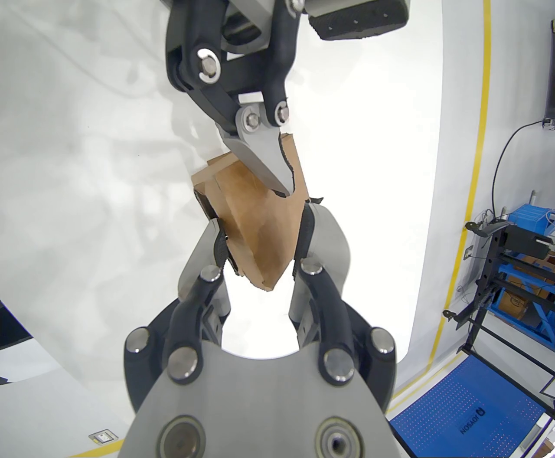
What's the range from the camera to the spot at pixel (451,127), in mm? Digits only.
1169
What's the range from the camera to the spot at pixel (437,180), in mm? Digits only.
1272
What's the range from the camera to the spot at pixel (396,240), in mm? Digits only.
353
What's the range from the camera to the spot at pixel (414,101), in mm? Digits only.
268
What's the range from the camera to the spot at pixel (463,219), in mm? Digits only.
1536
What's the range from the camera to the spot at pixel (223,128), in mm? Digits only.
88
